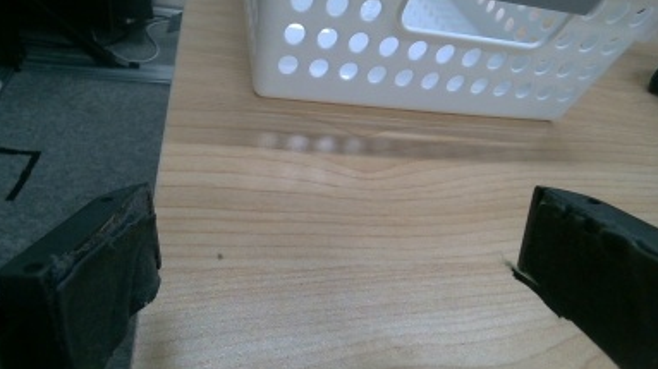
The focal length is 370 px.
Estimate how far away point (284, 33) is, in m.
0.163
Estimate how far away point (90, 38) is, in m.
1.157
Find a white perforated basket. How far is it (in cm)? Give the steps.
Location: (420, 48)
Edges: (251, 53), (622, 53)
Size in the image = 622 - 251 = 371 px
True size ≈ 19.4 cm
Depth = focal length × true size / size in the image = 370 × 19.4 / 371 = 19.3 cm
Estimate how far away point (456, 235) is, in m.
0.157
